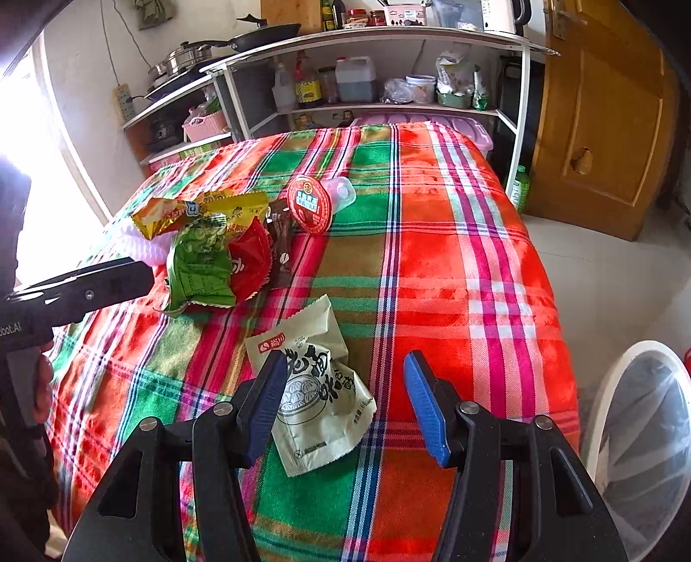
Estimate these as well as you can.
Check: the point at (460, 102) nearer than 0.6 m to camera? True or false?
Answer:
false
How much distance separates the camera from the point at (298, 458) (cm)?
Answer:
10.3 cm
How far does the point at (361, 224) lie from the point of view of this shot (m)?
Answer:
0.198 m
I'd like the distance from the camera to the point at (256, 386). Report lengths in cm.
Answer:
8.8 cm
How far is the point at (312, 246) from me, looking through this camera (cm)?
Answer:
19.0 cm
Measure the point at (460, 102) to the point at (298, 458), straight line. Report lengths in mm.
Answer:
1192 mm
